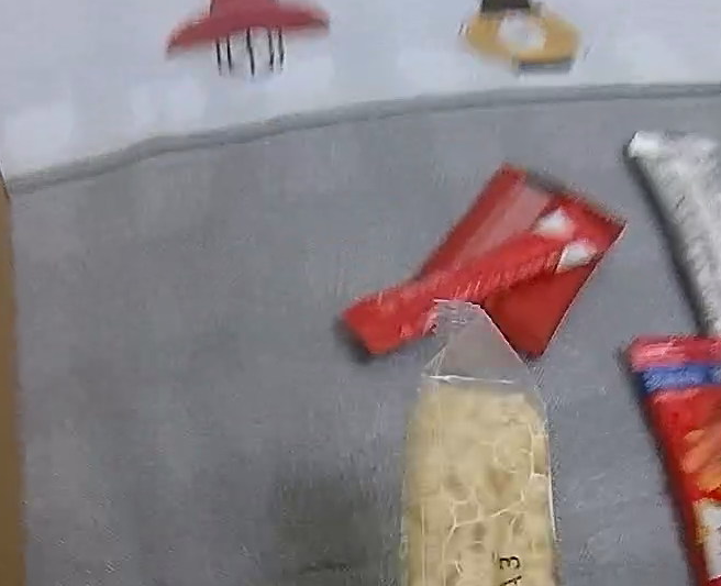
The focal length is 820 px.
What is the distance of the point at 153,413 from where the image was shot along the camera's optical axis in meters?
0.268

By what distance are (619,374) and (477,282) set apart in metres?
0.060

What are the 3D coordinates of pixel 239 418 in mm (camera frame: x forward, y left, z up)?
(266, 40, -40)

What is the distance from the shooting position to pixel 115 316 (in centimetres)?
29.6

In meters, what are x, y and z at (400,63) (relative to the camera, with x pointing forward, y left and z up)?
(0.388, -0.016, 0.112)

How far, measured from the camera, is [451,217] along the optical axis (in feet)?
1.074

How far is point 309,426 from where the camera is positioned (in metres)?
0.264

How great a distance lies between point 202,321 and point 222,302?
0.010 meters

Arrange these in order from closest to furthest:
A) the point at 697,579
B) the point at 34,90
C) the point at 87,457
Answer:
the point at 697,579 → the point at 87,457 → the point at 34,90

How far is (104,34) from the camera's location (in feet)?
1.249

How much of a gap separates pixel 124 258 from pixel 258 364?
0.078 meters

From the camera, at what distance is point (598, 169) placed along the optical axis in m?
0.351

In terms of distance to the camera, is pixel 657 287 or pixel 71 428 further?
pixel 657 287

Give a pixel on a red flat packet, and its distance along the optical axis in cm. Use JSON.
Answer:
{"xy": [541, 307], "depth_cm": 29.2}

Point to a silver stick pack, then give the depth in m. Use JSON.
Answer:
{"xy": [709, 232], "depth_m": 0.318}

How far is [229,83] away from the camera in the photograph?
37.4 centimetres

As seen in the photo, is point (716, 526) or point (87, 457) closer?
point (716, 526)

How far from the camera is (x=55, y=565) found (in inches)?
9.13

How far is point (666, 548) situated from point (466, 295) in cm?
11.0
